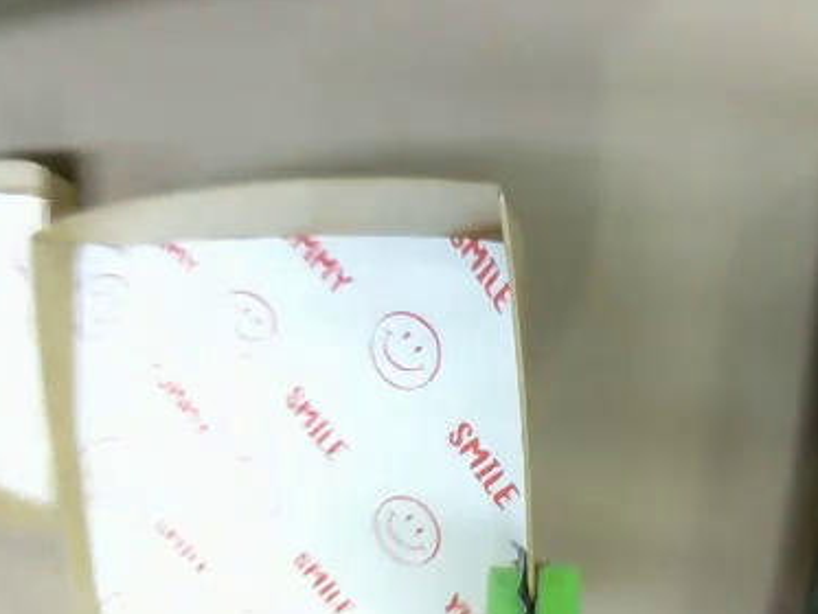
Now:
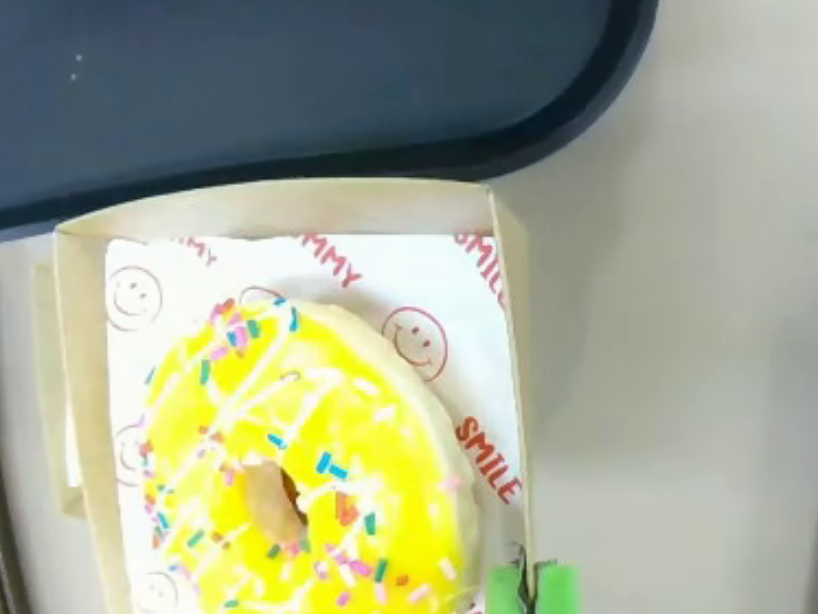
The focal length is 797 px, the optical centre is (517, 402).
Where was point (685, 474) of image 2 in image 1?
[608, 430]
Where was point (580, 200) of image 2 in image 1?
[472, 76]
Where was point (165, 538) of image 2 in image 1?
moved
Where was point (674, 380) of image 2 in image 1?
[592, 304]
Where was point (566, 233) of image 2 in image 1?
[455, 117]
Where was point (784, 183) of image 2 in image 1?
[731, 52]
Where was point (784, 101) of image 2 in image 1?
out of view
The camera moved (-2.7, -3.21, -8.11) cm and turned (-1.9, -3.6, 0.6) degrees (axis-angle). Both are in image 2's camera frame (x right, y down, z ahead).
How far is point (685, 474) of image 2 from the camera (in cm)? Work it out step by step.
In image 1: (608, 430)
Lens distortion: small
Without the rotation = (608, 430) rotated by (1.9, 3.6, -0.6) degrees = (659, 402)
Disparity in y = 402 − 474 = -72 px
Pixels from centre = 402 − 402 = 0 px
Depth = (focal length × move down − pixels from centre × move ahead) / disparity = (797 × (-3.21) − 0 × (-8.11)) / (-72) = (-2558.37 − 0) / (-72) = -2558.37 / (-72) = 35.5 cm
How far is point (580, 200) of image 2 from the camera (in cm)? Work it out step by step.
In image 1: (472, 76)
Lens distortion: too large to triangulate
Estimated depth ≈ 33.0 cm
